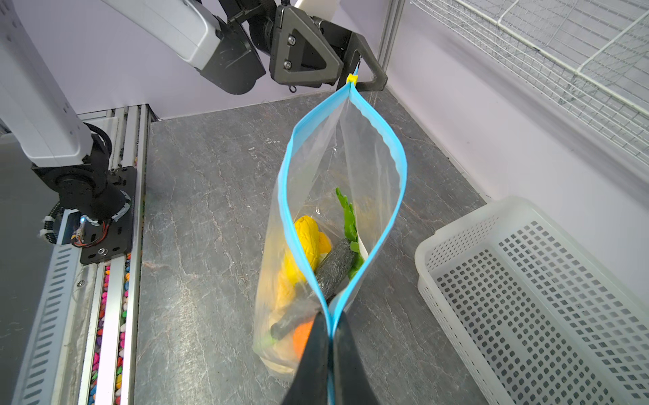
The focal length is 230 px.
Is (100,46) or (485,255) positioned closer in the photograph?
(485,255)

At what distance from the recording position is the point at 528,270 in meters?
0.415

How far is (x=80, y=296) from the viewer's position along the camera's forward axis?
361mm

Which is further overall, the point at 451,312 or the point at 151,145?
the point at 151,145

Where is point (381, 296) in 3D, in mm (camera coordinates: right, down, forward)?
(92, 167, 396)

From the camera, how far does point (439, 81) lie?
613 millimetres

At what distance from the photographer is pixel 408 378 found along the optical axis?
1.100 feet

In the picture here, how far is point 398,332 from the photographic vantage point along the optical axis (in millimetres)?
368

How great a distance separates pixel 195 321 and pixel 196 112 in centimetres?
56.6

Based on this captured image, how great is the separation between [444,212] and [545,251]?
171 mm

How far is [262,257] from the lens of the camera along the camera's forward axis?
0.415m

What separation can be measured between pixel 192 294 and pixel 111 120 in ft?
1.673

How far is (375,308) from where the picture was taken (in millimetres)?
385

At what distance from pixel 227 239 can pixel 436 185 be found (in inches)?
18.71

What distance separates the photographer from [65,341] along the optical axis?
330mm

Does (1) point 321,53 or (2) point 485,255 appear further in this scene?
(2) point 485,255

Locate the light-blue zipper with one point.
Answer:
[286, 196]

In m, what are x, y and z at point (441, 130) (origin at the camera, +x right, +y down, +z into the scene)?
(0.319, -0.168, 0.642)

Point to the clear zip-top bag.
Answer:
(368, 147)
